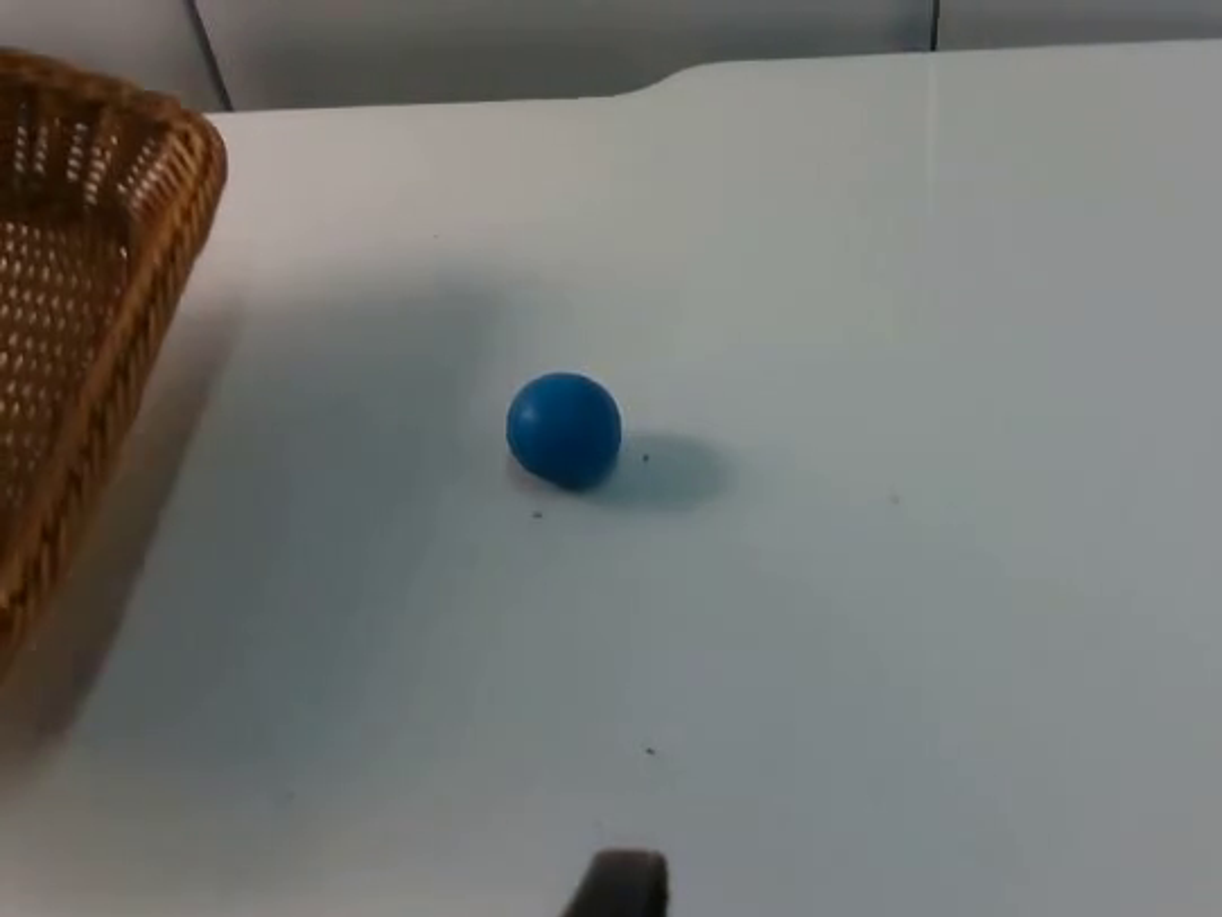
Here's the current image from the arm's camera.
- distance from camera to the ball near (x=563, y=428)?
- 19.9 inches
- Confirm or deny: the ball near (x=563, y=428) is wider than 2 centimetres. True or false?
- true
